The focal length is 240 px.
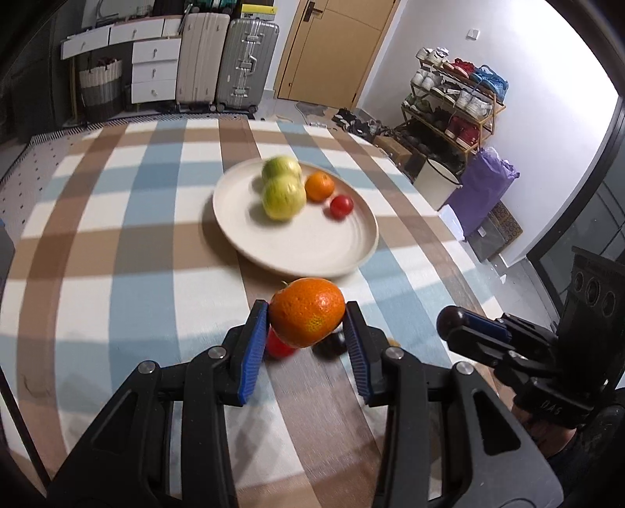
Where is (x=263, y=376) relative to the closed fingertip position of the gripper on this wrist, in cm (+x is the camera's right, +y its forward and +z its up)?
(-3.4, 3.9, -7.0)

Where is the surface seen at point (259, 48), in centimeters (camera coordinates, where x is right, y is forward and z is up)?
(-34.2, 128.5, 142.5)

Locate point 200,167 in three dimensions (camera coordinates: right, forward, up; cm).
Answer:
(-15.7, 31.8, 11.4)

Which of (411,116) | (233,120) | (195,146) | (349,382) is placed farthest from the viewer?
(411,116)

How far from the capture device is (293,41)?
1.686 meters

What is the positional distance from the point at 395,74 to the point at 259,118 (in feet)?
4.936

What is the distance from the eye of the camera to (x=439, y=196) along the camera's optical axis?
1226 mm

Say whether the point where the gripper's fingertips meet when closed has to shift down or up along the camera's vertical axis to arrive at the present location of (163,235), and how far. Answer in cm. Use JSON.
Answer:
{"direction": "up", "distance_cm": 4.4}

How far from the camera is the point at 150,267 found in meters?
0.197

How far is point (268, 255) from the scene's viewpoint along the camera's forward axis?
248mm

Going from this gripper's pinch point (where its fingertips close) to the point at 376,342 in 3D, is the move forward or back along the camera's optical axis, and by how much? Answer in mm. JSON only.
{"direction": "back", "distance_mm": 45}

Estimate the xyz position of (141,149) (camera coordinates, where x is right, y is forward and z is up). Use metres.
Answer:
(-0.276, 0.309, 0.159)

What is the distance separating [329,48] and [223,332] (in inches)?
104.65

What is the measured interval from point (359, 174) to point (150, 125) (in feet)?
1.429

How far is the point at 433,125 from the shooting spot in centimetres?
133.1

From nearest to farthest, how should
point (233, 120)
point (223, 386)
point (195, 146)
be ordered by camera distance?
point (223, 386), point (195, 146), point (233, 120)

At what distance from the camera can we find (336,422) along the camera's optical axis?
15.7 centimetres

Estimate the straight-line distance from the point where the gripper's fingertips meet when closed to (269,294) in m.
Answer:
0.098

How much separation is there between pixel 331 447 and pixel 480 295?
0.331 metres

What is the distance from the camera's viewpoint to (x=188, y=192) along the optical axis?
0.910 feet

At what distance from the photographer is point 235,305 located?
0.204 m

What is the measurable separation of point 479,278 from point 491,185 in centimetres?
108.4

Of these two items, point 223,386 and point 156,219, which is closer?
point 223,386

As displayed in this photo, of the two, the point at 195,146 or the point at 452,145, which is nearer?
the point at 195,146

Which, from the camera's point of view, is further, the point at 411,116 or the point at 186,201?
the point at 411,116

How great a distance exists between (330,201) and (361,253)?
85mm

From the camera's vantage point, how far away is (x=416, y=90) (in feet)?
4.983
